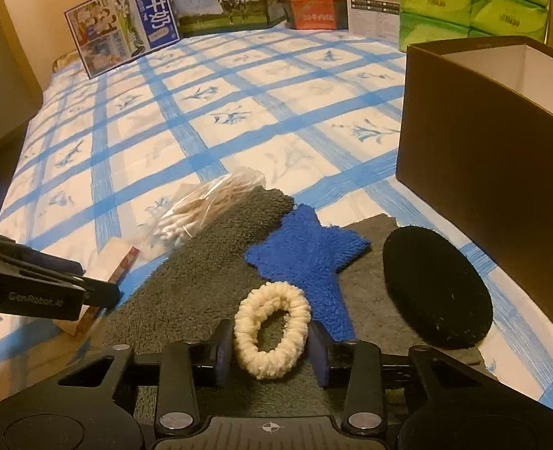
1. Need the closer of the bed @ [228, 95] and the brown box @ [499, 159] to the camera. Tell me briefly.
It's the brown box.
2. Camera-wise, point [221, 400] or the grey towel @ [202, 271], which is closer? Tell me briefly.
It looks like point [221, 400] is nearer.
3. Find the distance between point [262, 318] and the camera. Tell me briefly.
I'd estimate 143 mm.
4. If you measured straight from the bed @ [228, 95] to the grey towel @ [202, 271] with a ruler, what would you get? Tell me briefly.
roughly 316 mm
